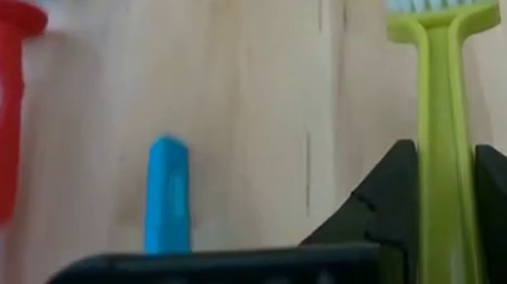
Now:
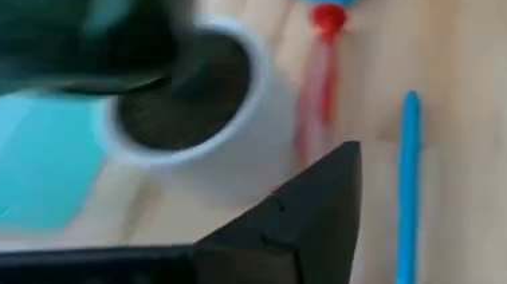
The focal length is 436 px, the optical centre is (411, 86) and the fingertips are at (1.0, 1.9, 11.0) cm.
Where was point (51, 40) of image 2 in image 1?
out of view
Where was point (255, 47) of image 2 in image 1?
out of view
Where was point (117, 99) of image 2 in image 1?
out of view
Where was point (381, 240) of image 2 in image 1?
out of view
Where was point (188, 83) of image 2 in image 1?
out of view
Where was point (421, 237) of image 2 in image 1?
out of view
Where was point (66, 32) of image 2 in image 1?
out of view
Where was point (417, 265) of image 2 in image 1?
out of view
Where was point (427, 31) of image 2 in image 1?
[191, 26]
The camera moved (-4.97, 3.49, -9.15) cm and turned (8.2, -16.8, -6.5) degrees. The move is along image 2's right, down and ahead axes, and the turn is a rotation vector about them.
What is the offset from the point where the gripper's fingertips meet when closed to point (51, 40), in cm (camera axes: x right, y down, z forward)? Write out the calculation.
Match in image 1: out of view, so can't triangulate
Depth ≈ 14.3 cm
Right of the camera ≈ -12.0 cm
Down from the camera ≈ -1.5 cm
Offset = (right, down, depth) - fingertips = (-12.0, -1.5, 14.3) - (1.0, 1.9, 11.0) = (-13.0, -3.4, 3.3) cm
Is that point where the fingertips would close? no
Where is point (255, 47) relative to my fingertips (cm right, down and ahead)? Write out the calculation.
Match in image 1: out of view, so can't triangulate
Depth ≈ 23.9 cm
Right of the camera = (x - centre x) * depth / focal length = (255 - 411) * 23.9 / 436 = -8.6 cm
Down from the camera = (y - centre y) * depth / focal length = (47 - 86) * 23.9 / 436 = -2.1 cm
Offset = (right, down, depth) - fingertips = (-8.6, -2.1, 23.9) - (1.0, 1.9, 11.0) = (-9.6, -4.0, 12.9) cm
Is that point where the fingertips would close? no
